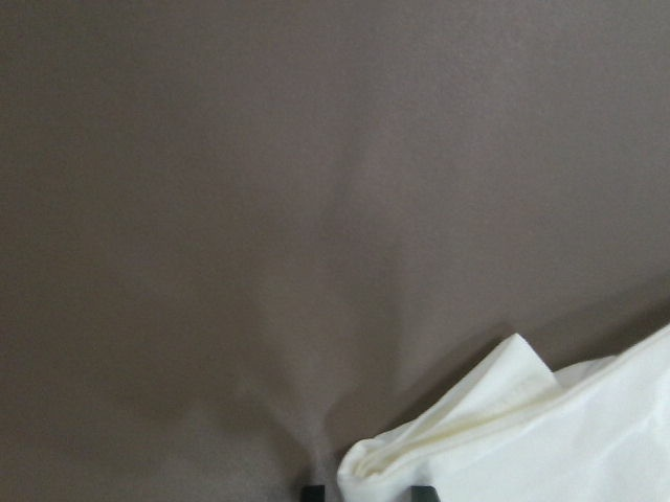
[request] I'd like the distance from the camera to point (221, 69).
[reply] Point (221, 69) sits about 13.4 cm away.
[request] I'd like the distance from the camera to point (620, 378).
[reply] Point (620, 378) sits about 17.6 cm away.
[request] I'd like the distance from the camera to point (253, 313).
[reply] Point (253, 313) sits about 14.7 cm away.
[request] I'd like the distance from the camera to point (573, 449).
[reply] Point (573, 449) sits about 17.3 cm away.
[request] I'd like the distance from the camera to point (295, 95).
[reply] Point (295, 95) sits about 14.1 cm away.
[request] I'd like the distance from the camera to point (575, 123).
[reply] Point (575, 123) sits about 16.8 cm away.
